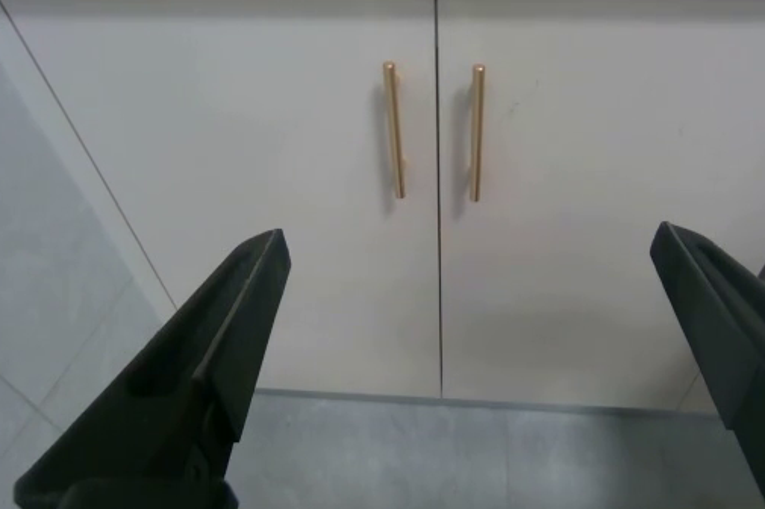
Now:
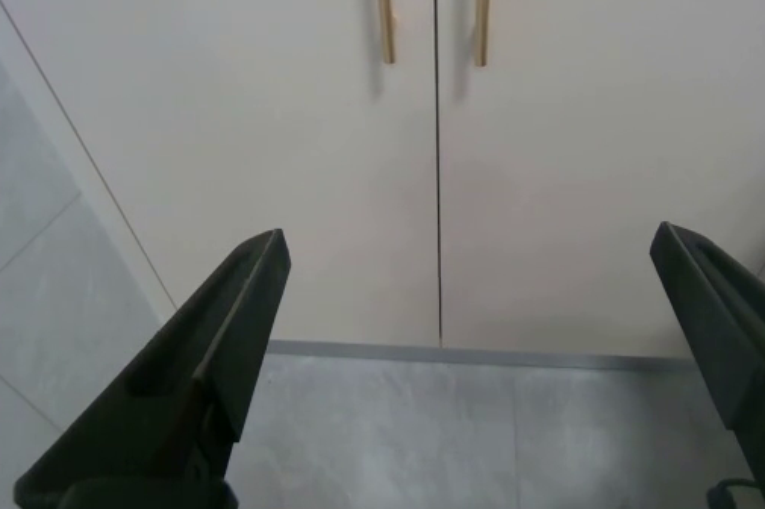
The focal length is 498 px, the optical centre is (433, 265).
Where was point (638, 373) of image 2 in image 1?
[619, 418]
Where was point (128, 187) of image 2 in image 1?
[173, 272]
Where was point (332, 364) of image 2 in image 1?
[344, 406]
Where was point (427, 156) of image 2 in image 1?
[431, 255]
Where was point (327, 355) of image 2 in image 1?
[340, 398]
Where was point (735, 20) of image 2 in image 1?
[683, 166]
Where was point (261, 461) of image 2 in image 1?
[283, 497]
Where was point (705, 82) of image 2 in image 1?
[662, 208]
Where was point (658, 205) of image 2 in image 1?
[627, 294]
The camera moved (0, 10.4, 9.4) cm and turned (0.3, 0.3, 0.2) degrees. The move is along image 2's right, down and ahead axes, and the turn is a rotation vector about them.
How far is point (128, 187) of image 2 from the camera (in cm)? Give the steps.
In image 1: (173, 272)
Lens distortion: small
Without the rotation = (173, 272) rotated by (-0.3, -0.3, -0.2) degrees = (170, 276)
Shift in y = 276 − 187 = 89 px
Pixels from centre = 276 − 265 = 11 px
Depth = (focal length × move down − pixels from centre × move ahead) / shift = (498 × 10.4 − 11 × 9.4) / 89 = (5179.2 − 103.4) / 89 = 5075.8 / 89 = 57.0 cm
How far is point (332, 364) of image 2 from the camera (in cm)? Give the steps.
In image 1: (344, 406)
Lens distortion: small
Without the rotation = (344, 406) rotated by (-0.3, -0.3, -0.2) degrees = (342, 409)
Shift in y = 409 − 364 = 45 px
Pixels from centre = 409 − 265 = 144 px
Depth = (focal length × move down − pixels from centre × move ahead) / shift = (498 × 10.4 − 144 × 9.4) / 45 = (5179.2 − 1353.6) / 45 = 3825.6 / 45 = 85.0 cm
